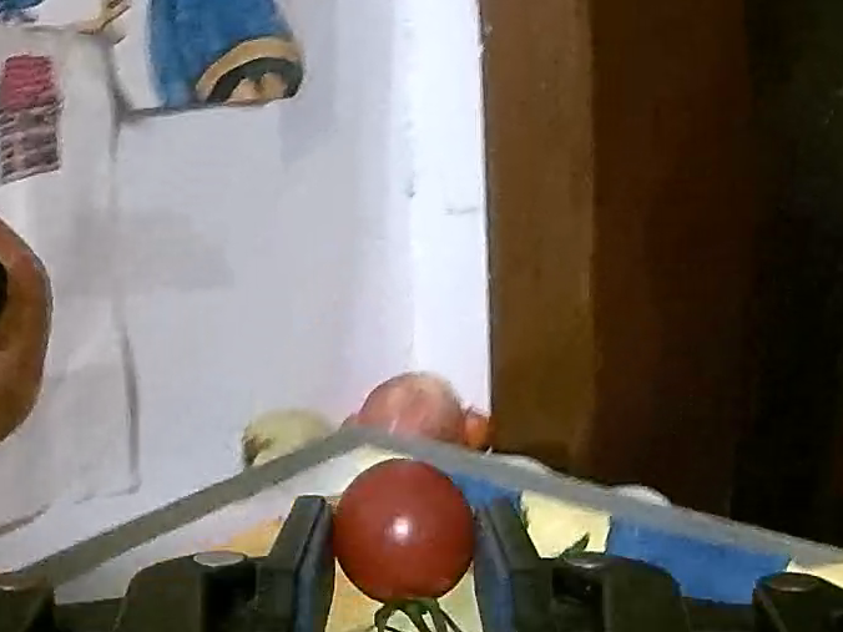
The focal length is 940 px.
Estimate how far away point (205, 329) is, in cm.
53.3
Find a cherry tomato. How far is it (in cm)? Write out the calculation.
Position in the image: (403, 527)
Opposite edges: (404, 460), (404, 603)
Apparent size = 603 - 460 = 143 px
Real size ≈ 1.9 cm
Distance = focal length · real size / apparent size = 940 · 1.9 / 143 = 12.5 cm
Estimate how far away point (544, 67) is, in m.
0.534
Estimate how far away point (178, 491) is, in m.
0.536
